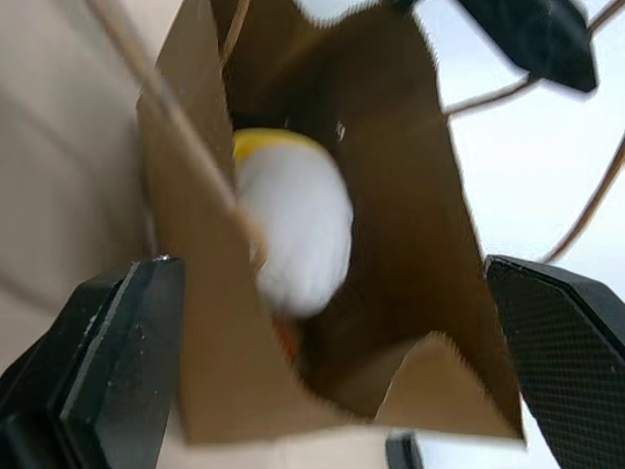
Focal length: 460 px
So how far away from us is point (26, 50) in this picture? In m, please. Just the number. 0.20
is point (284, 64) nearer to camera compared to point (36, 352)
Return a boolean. False
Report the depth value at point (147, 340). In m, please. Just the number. 0.07
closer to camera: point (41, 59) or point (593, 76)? point (593, 76)
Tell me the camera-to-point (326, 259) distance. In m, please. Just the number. 0.21
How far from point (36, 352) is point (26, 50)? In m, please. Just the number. 0.20
